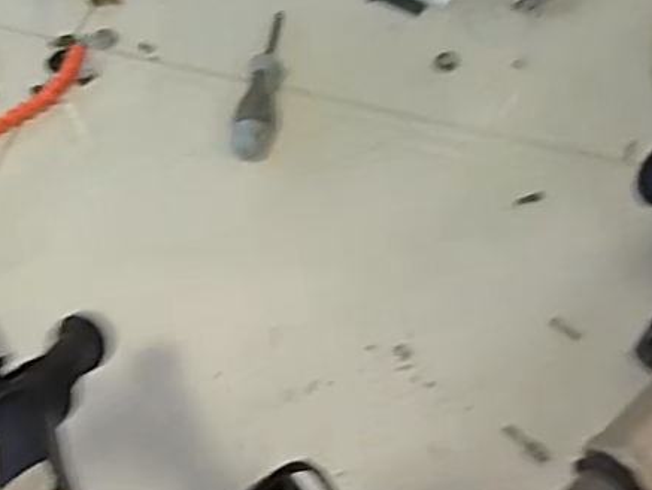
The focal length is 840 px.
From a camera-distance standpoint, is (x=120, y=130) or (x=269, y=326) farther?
(x=120, y=130)

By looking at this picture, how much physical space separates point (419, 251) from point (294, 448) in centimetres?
19.3

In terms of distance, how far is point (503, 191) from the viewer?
728 mm

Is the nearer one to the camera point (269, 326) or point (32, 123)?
point (269, 326)

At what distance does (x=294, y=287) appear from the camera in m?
0.686

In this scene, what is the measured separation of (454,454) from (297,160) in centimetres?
27.6

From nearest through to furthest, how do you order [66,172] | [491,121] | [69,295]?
[69,295] < [66,172] < [491,121]

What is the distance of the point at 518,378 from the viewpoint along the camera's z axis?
0.648 metres

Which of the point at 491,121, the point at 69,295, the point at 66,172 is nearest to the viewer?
the point at 69,295

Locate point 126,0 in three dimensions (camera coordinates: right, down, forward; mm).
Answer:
(-208, -254, 845)

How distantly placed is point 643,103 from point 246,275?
419 mm

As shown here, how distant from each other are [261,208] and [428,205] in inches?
5.61

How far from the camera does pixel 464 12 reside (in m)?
0.841

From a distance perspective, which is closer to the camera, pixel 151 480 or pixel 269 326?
pixel 151 480

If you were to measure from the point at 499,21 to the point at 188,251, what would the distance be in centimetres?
39.6

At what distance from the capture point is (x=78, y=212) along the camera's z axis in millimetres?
708

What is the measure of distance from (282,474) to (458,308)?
0.360 meters

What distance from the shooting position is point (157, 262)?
689 mm

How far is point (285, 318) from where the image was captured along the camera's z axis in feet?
2.211

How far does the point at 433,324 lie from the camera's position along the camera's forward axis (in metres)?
0.670

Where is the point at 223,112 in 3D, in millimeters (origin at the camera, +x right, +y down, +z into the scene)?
(-96, -122, 764)

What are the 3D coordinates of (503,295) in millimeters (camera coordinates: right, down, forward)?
(140, 39, 686)

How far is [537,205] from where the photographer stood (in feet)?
2.387
